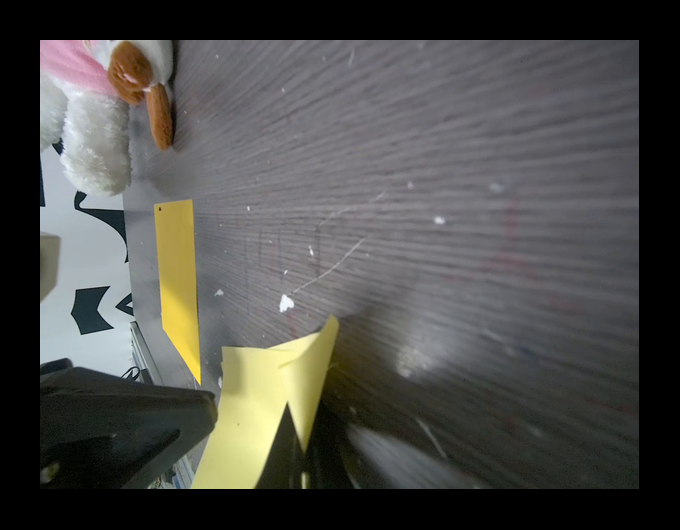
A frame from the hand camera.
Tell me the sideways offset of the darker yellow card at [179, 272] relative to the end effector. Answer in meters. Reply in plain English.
0.124 metres to the left, roughly.
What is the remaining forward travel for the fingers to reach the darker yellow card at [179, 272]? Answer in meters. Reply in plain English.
Approximately 0.145 metres.
